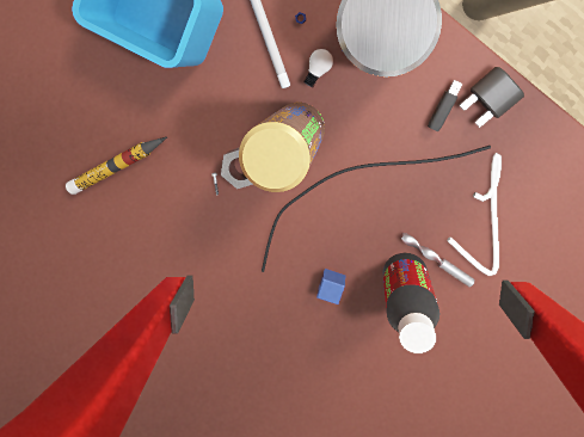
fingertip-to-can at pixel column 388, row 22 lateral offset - right 42 millimeters
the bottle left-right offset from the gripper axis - right 76 millimeters
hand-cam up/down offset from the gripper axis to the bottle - down 146 millimeters
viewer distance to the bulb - 390 millimeters
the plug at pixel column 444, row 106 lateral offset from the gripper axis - right 113 millimeters
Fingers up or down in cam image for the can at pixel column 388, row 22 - up
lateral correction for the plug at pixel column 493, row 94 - right
